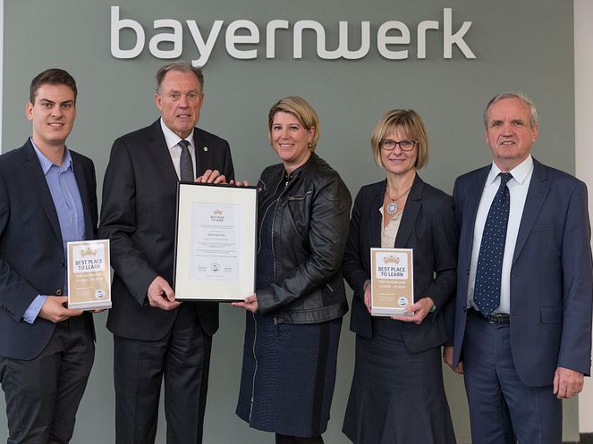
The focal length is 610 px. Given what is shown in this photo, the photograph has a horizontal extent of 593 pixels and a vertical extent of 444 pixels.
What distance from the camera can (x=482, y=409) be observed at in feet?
8.44

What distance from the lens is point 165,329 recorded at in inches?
105

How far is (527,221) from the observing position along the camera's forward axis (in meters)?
2.47

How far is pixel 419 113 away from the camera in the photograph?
153 inches

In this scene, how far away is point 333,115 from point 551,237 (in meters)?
1.77

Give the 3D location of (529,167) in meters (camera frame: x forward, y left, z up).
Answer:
(2.58, -0.99, 0.23)

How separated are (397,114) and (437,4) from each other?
1.51m

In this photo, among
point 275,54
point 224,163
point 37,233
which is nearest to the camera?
point 37,233

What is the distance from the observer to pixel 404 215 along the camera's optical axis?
267 cm

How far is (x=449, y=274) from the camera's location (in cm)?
270

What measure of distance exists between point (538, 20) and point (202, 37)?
214 cm

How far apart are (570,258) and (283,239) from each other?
1168 millimetres

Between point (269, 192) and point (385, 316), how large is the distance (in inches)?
29.9

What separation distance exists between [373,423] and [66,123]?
185 cm

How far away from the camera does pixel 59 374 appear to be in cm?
250

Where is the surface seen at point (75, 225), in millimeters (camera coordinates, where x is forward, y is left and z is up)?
(2534, 926, -15)

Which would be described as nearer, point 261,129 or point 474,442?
point 474,442

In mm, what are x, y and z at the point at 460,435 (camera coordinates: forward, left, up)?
(3925, -1060, -1384)

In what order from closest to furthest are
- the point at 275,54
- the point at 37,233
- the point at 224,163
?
the point at 37,233
the point at 224,163
the point at 275,54

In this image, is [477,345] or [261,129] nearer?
[477,345]

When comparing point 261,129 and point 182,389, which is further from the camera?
point 261,129

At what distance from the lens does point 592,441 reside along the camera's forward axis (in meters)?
3.98

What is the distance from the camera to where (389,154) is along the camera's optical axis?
2.72 meters
